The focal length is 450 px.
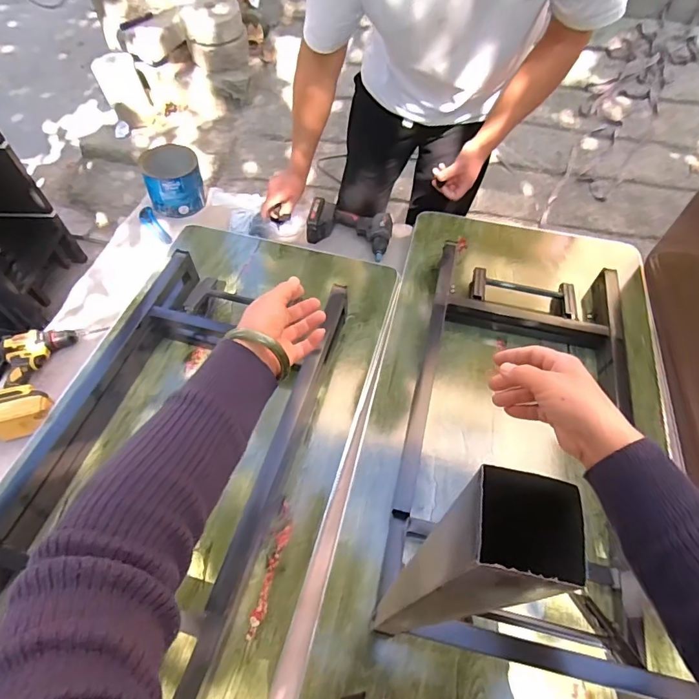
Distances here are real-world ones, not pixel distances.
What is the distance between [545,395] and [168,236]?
1.138m

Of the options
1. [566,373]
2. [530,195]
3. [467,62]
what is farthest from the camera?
[530,195]

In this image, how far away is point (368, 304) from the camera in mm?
1081

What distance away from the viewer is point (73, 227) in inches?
87.84

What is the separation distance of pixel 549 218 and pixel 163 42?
79.35 inches

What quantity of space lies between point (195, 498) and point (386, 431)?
0.617 m

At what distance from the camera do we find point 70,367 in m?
1.022

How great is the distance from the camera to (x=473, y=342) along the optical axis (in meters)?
1.022

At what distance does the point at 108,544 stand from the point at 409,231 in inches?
45.17

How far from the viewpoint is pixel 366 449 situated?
0.881m

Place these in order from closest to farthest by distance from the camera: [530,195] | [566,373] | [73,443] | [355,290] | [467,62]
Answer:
1. [566,373]
2. [73,443]
3. [467,62]
4. [355,290]
5. [530,195]

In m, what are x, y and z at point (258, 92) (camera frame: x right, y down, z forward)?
(-0.461, -1.296, 2.249)

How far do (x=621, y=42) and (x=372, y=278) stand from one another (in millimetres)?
1927

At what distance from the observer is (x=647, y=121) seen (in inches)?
78.26

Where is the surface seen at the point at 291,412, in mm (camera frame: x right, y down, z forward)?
(-108, 118, 836)

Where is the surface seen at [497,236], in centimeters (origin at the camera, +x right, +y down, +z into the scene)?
(41.1, -31.6, 124.2)

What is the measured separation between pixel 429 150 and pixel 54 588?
1.279 metres

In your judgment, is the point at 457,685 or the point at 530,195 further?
the point at 530,195

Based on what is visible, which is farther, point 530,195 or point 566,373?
point 530,195

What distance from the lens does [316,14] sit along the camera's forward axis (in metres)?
0.874

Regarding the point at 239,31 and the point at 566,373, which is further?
the point at 239,31

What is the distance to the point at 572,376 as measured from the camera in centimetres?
40.0

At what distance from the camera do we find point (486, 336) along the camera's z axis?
1.037 m
